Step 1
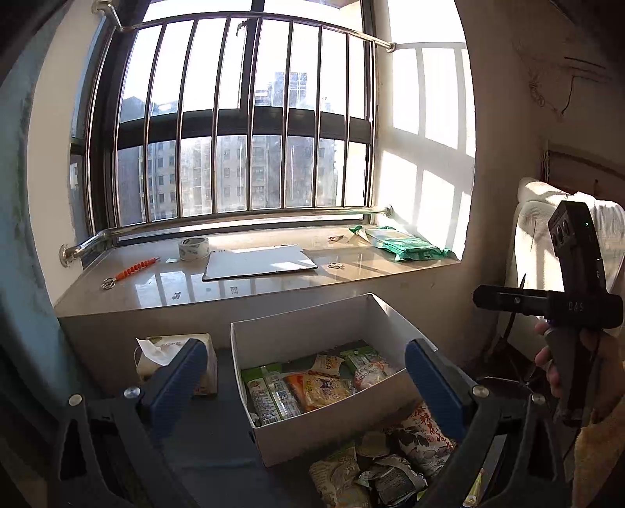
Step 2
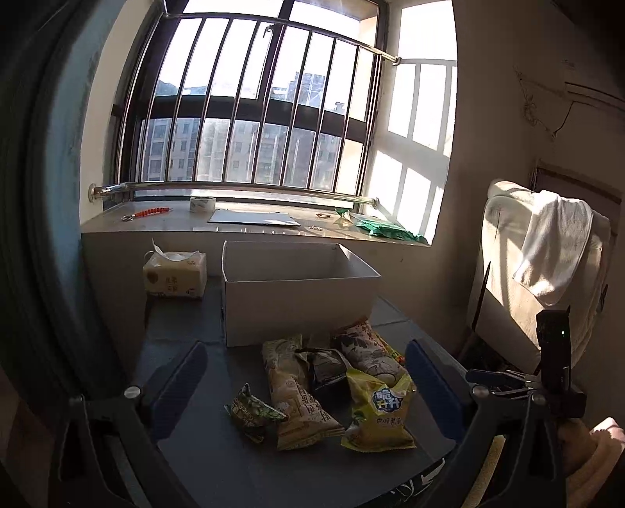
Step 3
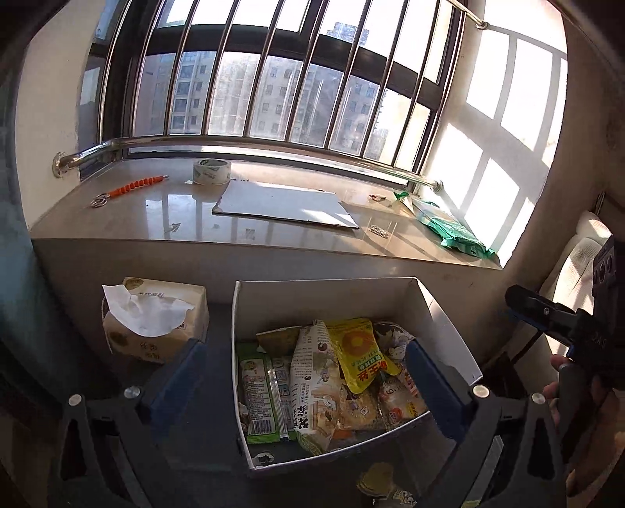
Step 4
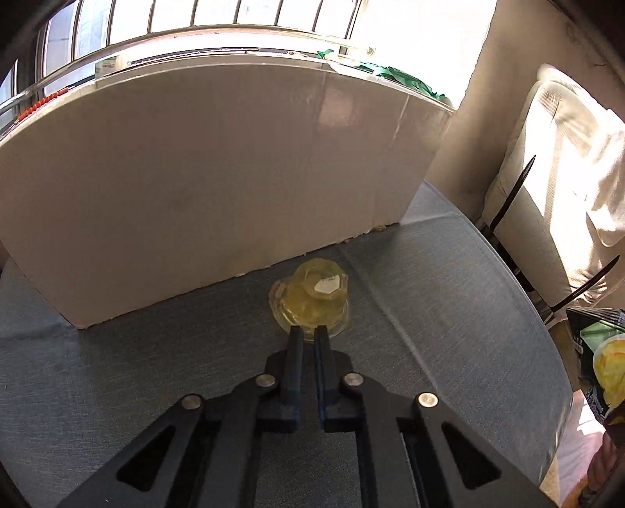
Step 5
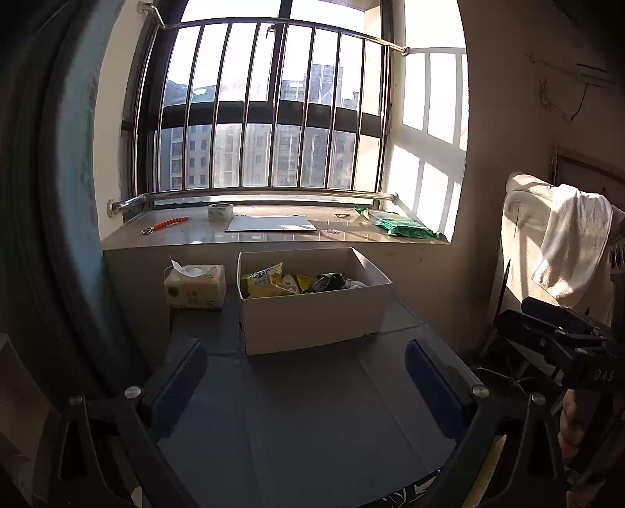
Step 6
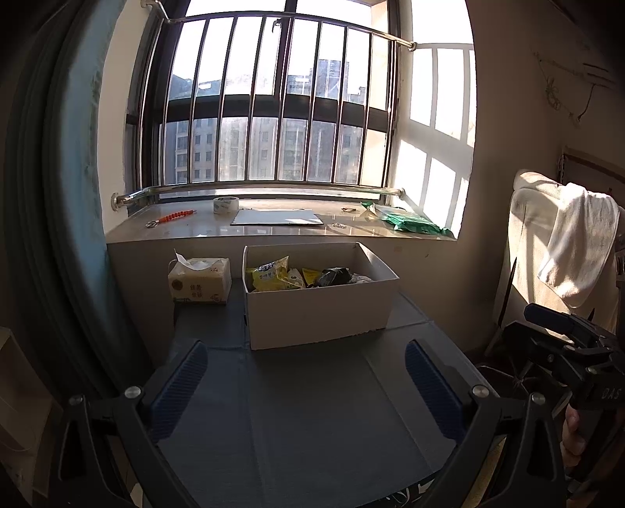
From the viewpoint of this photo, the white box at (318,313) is 40.1 cm away.
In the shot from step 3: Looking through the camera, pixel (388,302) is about 37.7 cm away.
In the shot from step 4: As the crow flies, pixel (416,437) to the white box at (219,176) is 11.6 cm.
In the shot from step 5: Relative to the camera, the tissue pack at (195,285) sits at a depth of 48.0 cm.
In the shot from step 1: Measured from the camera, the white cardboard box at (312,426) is 23.9 cm away.
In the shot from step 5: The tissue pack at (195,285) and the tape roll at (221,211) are 41.2 cm apart.
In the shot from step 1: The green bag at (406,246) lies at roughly 70.9 cm from the camera.
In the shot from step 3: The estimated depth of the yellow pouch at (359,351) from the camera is 32.9 cm.
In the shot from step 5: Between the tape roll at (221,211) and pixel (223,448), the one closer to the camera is pixel (223,448).
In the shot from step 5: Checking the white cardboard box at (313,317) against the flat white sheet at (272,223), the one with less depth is the white cardboard box.
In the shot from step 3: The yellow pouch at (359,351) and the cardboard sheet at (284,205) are 31.6 cm apart.
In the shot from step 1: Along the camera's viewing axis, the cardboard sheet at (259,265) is 59.7 cm out.
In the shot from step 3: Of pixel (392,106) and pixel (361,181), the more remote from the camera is pixel (361,181).
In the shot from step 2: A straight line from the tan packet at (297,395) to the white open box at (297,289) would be 16.7 cm long.
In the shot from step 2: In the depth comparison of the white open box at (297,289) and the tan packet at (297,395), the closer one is the tan packet.
